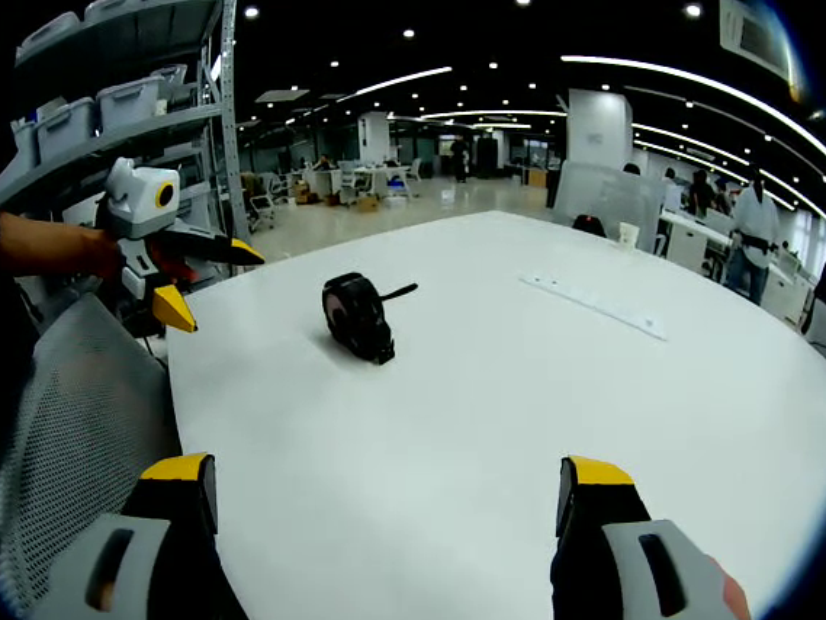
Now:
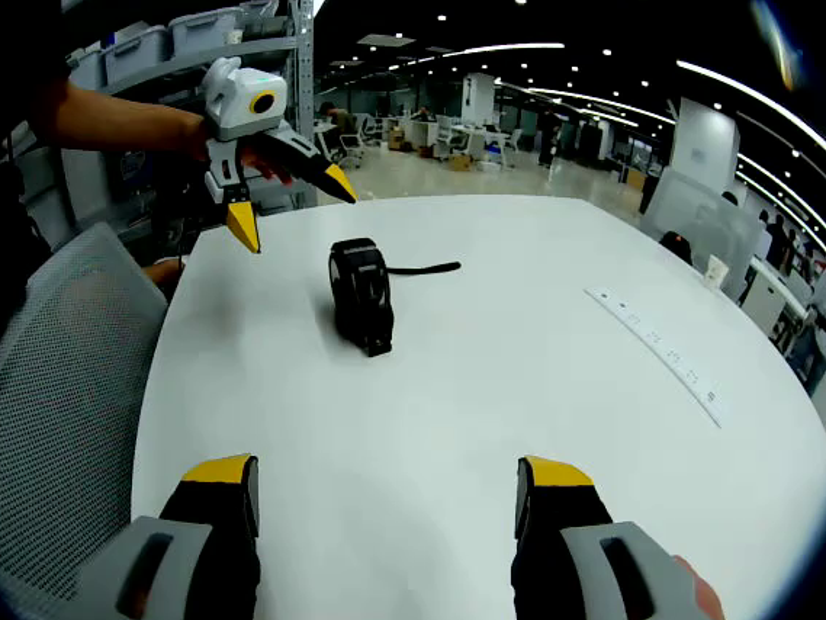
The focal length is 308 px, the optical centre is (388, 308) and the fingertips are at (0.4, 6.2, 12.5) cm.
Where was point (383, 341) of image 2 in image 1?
[387, 350]
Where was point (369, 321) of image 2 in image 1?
[372, 336]
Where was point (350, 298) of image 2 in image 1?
[354, 320]
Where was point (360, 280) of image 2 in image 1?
[362, 303]
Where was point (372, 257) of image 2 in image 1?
[366, 284]
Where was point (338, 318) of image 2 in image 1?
[344, 340]
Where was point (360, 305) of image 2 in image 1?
[364, 323]
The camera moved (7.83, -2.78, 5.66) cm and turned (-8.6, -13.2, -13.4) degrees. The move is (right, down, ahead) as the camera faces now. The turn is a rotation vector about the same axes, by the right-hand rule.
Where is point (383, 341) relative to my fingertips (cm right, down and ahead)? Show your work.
In image 1: (387, 350)
Lens distortion: small
With the camera's turn undone = (387, 350) rotated by (8.6, 13.2, 13.4) degrees = (454, 311)
Shift in x = 454 - 383 = 71 px
Pixels from centre = 454 - 388 = 66 px
Depth = (focal length · move right - pixels from centre · move ahead) / shift = (308 · 7.83 - 66 · 5.66) / 71 = (2411.64 - 373.56) / 71 = 2038.08 / 71 = 28.7 cm
Right of the camera = (x - centre x) · depth / focal length = (383 - 388) · 28.7 / 308 = -0.5 cm
Down from the camera = (y - centre y) · depth / focal length = (341 - 308) · 28.7 / 308 = 3.1 cm
From the fingertips = (right, down, depth) - fingertips = (-0.5, 3.1, 28.7) - (0.4, 6.2, 12.5) = (-0.9, -3.1, 16.2) cm
Would the fingertips close on that exact spot? no
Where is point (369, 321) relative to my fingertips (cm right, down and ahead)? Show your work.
In image 1: (372, 336)
Lens distortion: small
With the camera's turn undone = (372, 336) rotated by (8.6, 13.2, 13.4) degrees = (442, 294)
Shift in x = 442 - 369 = 73 px
Pixels from centre = 442 - 388 = 54 px
Depth = (focal length · move right - pixels from centre · move ahead) / shift = (308 · 7.83 - 54 · 5.66) / 73 = (2411.64 - 305.64) / 73 = 2106 / 73 = 28.8 cm
Right of the camera = (x - centre x) · depth / focal length = (369 - 388) · 28.8 / 308 = -1.8 cm
Down from the camera = (y - centre y) · depth / focal length = (321 - 308) · 28.8 / 308 = 1.2 cm
From the fingertips = (right, down, depth) - fingertips = (-1.8, 1.2, 28.8) - (0.4, 6.2, 12.5) = (-2.2, -5.0, 16.3) cm
Would the fingertips close on that exact spot? no
